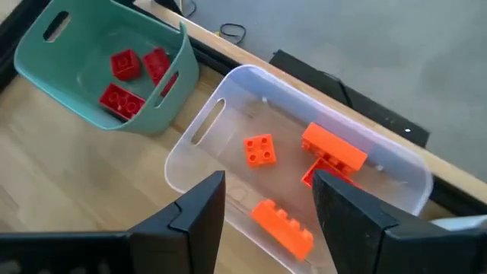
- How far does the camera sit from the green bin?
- 34.6 centimeters
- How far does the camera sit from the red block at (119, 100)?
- 32.3 centimeters
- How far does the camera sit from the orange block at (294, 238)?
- 23.7 centimeters
